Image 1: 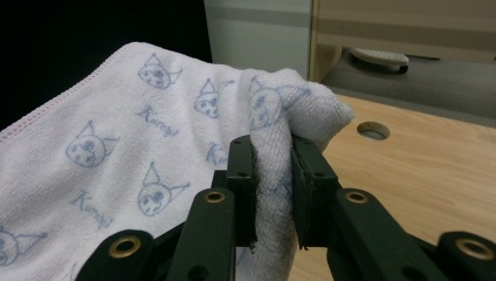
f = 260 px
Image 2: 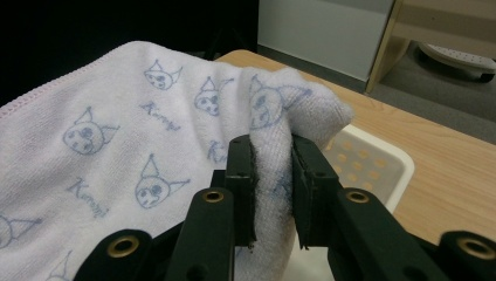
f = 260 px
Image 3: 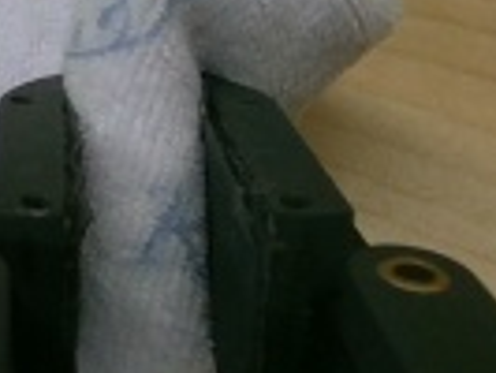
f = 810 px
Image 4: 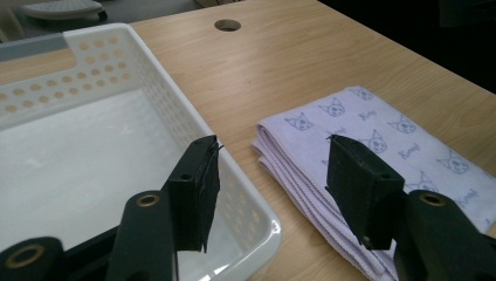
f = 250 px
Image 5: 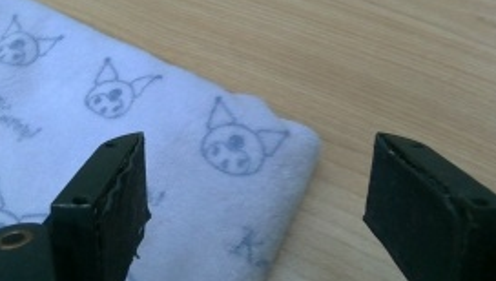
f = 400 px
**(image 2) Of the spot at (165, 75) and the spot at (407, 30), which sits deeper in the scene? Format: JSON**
{"value": "spot at (407, 30)"}

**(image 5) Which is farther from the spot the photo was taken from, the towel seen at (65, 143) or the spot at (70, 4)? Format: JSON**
{"value": "spot at (70, 4)"}

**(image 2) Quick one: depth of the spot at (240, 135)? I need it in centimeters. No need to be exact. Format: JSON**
{"value_cm": 11}

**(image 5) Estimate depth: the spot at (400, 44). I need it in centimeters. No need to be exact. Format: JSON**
{"value_cm": 19}

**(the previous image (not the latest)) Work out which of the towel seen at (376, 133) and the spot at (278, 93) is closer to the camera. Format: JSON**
{"value": "towel seen at (376, 133)"}

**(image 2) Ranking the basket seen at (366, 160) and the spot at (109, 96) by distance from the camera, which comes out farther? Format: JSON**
{"value": "basket seen at (366, 160)"}

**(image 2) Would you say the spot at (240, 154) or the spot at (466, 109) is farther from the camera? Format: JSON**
{"value": "spot at (466, 109)"}

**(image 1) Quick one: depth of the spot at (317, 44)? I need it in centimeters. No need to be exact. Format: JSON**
{"value_cm": 144}

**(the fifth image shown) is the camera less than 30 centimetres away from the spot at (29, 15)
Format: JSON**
{"value": true}

